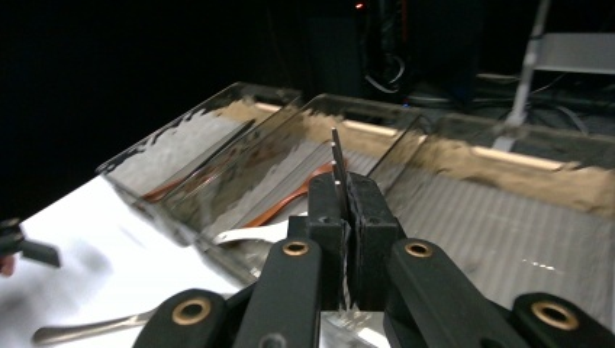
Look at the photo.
Prompt: What's the camera depth reading for point [238, 76]?
[a] 1.403 m
[b] 2.067 m
Response: a

Prompt: Along the viewing direction, how far away is point [232, 99]?
[a] 0.275 m
[b] 0.558 m
Response: b

Prompt: Give the 3D distance separating point [232, 99] and point [593, 94].
[a] 1.173 m
[b] 0.791 m
[c] 0.533 m
[d] 1.741 m
Response: d

Prompt: Depth estimate for point [569, 276], please.
[a] 0.259 m
[b] 0.150 m
[c] 0.448 m
[d] 0.773 m
Response: a

